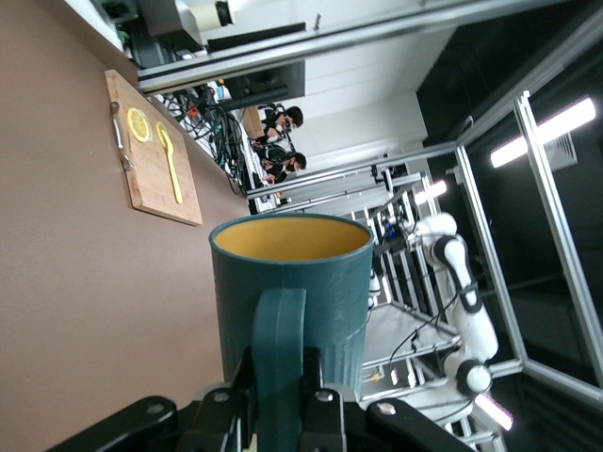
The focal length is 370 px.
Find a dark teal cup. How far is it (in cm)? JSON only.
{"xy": [292, 272], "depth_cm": 13.3}
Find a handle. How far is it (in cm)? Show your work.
Location: (277, 343)
Endpoints: (254, 369), (302, 371)
Apparent size = √((302 - 254)² + (371 - 369)²) = 48 px
Physical size ≈ 1.6 cm
Depth = focal length · physical size / apparent size = 370 · 1.6 / 48 = 12.3 cm
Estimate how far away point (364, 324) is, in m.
0.157
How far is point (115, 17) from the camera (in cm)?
66.2
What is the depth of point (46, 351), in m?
0.333
